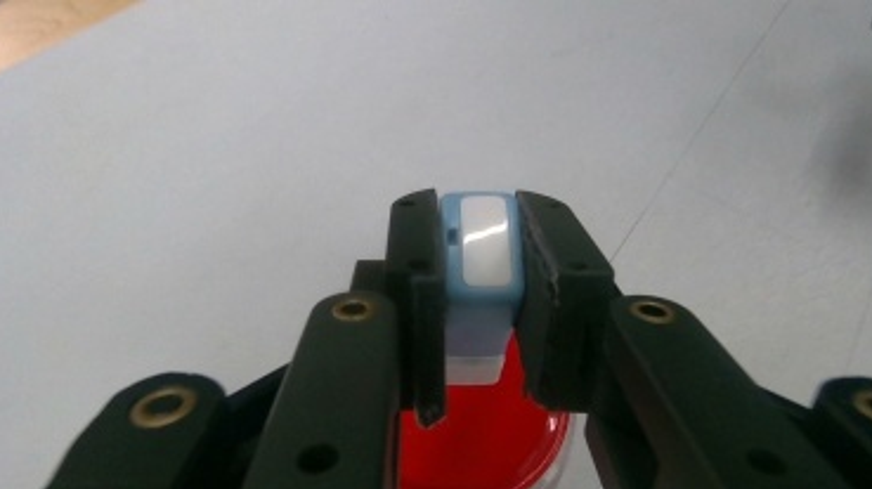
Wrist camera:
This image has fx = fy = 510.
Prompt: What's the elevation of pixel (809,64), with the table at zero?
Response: roughly 0.0 cm

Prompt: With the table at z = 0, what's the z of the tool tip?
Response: roughly 8.3 cm

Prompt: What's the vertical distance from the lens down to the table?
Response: roughly 17.2 cm

